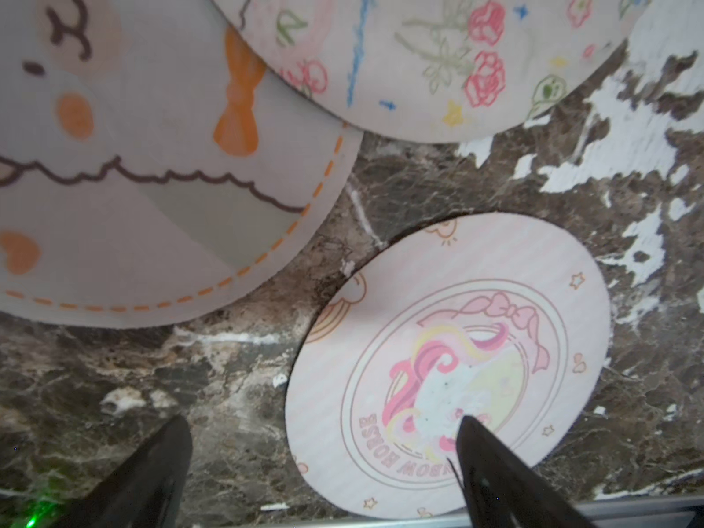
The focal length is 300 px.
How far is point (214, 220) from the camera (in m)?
0.104
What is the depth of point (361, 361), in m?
0.137
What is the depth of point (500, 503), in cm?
7.8
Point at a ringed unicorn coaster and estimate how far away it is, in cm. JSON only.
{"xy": [467, 325], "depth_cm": 14.1}
